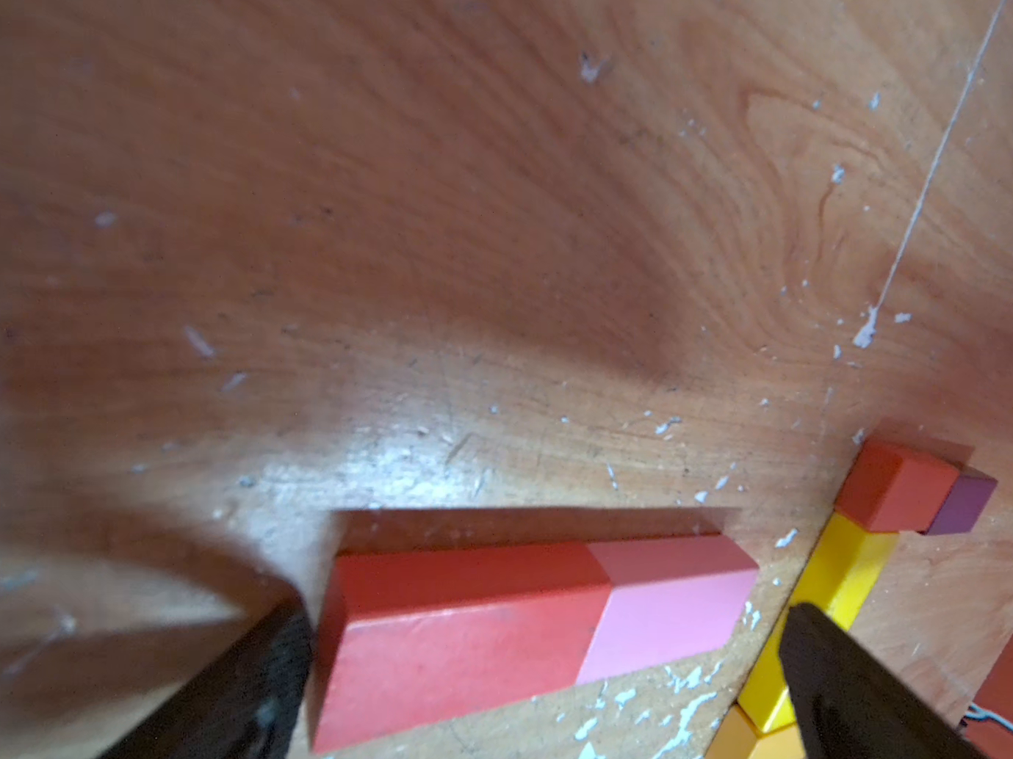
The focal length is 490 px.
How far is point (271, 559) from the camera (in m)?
0.09
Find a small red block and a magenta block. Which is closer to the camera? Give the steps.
Small red block: pixel (899, 483), depth ~ 18.0 cm
Magenta block: pixel (684, 580), depth ~ 12.8 cm
Compare the depths: 12.8 < 18.0
Closer: magenta block
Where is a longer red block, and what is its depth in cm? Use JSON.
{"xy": [449, 633], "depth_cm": 9.4}
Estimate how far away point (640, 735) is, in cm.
17.9
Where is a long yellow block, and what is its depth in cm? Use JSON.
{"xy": [840, 575], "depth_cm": 18.7}
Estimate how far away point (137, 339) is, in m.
0.07
